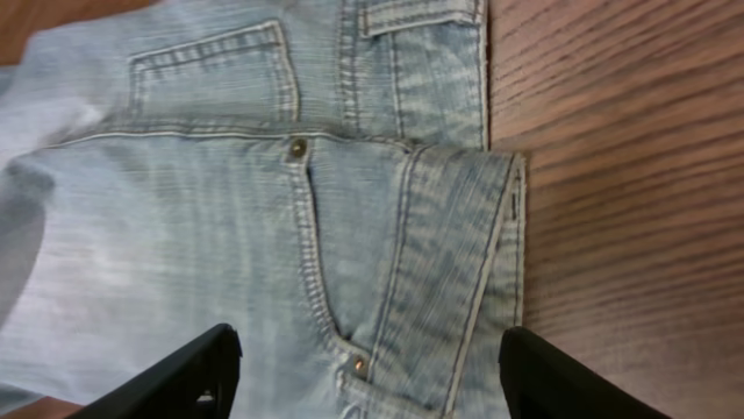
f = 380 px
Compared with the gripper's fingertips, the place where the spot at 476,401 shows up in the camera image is lower.
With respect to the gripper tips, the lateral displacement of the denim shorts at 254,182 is 7 centimeters left.
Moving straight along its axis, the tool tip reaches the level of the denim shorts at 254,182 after 13 centimeters.
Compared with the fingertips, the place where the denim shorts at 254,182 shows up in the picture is higher.
